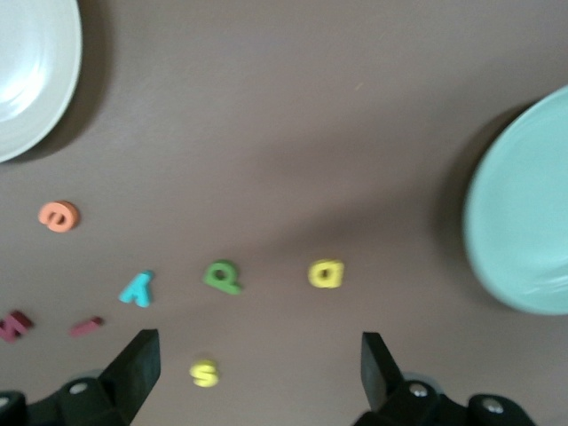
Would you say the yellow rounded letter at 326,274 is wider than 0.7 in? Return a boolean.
true

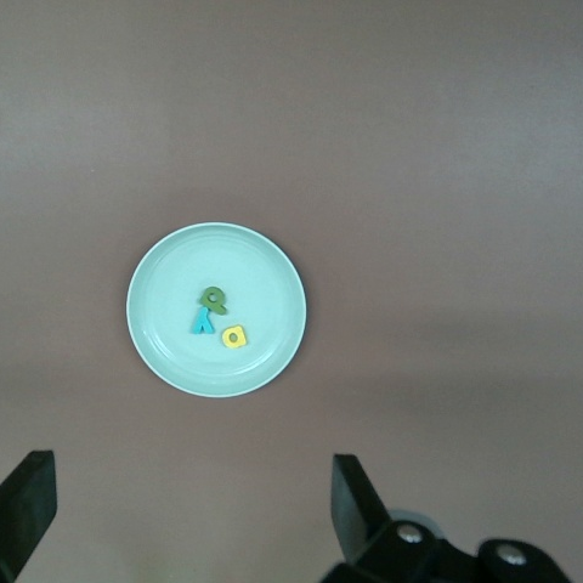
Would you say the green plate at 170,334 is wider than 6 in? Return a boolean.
true

